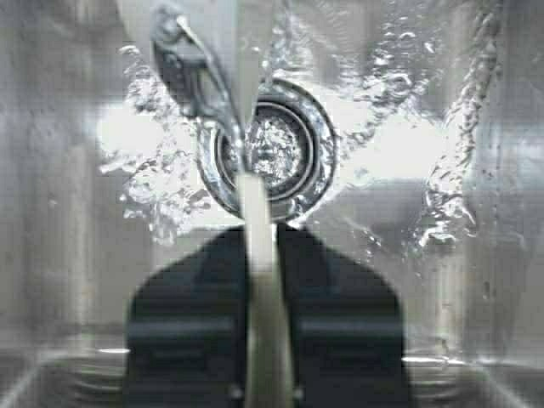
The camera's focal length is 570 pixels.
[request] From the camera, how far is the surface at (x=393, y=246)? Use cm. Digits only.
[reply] 39.6
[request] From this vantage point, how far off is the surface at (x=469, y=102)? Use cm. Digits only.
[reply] 42.3
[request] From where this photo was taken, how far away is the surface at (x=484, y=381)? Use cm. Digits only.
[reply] 36.8
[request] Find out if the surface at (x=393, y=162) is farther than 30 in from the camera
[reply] no
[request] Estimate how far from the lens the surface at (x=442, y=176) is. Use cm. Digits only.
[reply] 42.6
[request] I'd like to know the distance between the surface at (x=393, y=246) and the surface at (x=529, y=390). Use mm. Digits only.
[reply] 123
